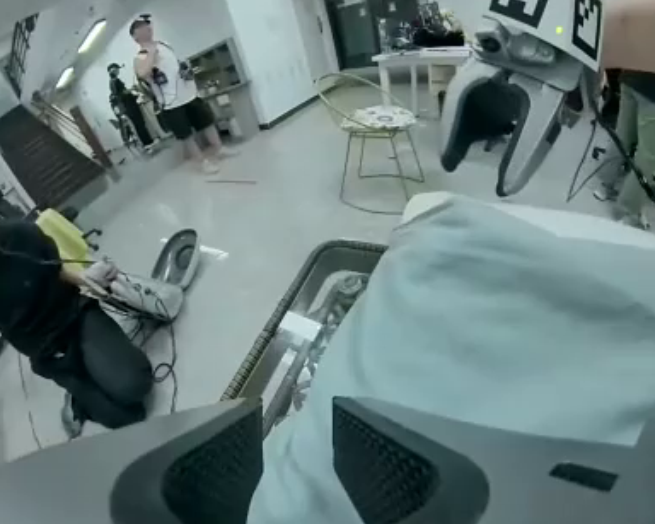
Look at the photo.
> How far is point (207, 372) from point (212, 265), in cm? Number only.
70.1
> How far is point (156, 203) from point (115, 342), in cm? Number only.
213.6
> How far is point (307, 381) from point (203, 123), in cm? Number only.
283.0
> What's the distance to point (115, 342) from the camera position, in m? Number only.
0.747
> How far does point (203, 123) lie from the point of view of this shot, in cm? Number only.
227.9
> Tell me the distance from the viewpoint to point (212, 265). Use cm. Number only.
146.3
